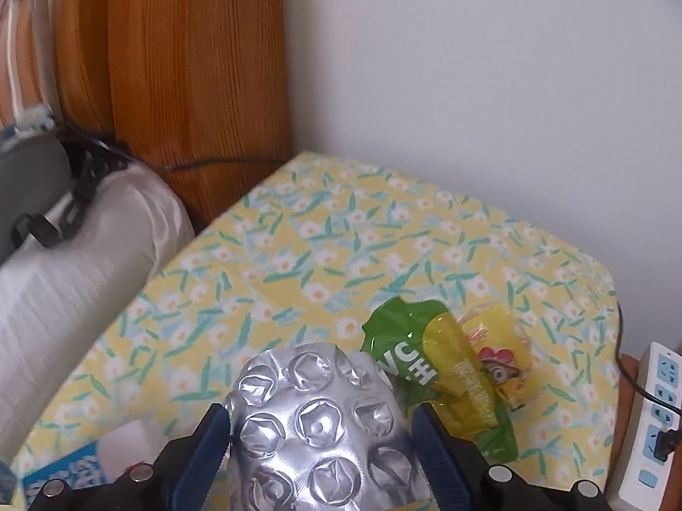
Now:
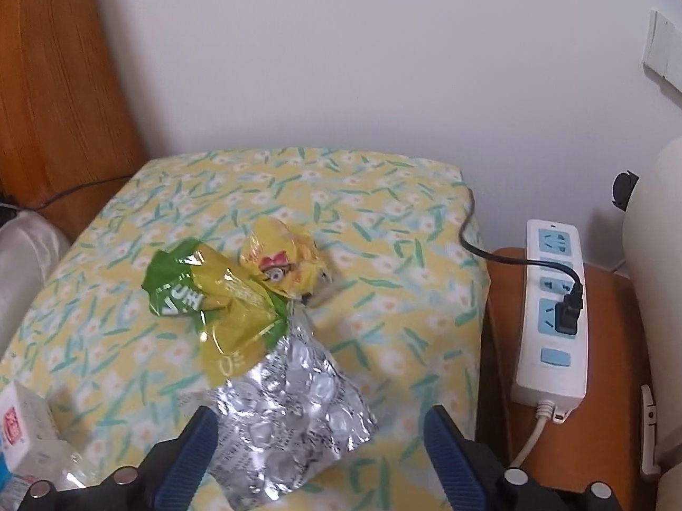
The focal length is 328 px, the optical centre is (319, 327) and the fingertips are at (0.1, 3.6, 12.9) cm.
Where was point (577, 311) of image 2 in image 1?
[675, 446]
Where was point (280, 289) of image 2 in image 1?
[501, 390]
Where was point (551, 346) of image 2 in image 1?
[647, 468]
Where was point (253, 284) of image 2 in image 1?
[483, 378]
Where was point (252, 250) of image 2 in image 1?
[472, 332]
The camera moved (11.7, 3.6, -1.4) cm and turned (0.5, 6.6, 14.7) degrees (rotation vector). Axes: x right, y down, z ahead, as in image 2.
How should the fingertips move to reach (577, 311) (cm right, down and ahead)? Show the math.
Same point in image 1: (675, 446)
Lens distortion: too large to triangulate
Depth by eye: about 17.8 cm
Right of the camera: about 18.2 cm
Down from the camera: about -1.1 cm
Offset = (right, down, depth) - fingertips = (18.2, -1.1, 17.8) - (0.1, 3.6, 12.9) = (18.1, -4.7, 4.9) cm
Between the fingers? no
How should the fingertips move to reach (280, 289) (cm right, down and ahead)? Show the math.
Same point in image 1: (501, 390)
Lens distortion: too large to triangulate
Depth by eye: about 19.0 cm
Right of the camera = (x - centre x) * depth / focal length = (280 - 319) * 19.0 / 328 = -2.3 cm
Down from the camera = (y - centre y) * depth / focal length = (289 - 327) * 19.0 / 328 = -2.2 cm
Offset = (right, down, depth) - fingertips = (-2.3, -2.2, 19.0) - (0.1, 3.6, 12.9) = (-2.4, -5.8, 6.1) cm
Between the fingers? no
